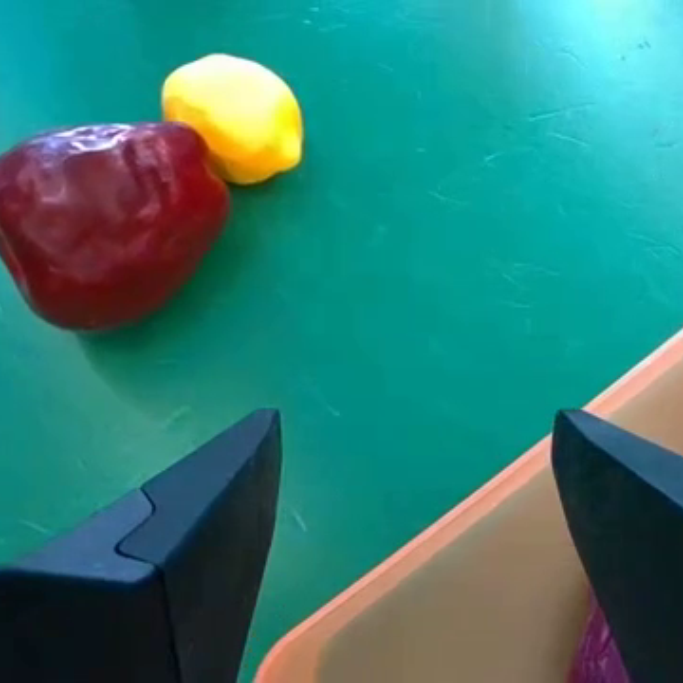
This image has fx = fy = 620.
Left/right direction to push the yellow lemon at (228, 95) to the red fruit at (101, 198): left.
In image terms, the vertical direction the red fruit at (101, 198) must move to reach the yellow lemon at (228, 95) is up.
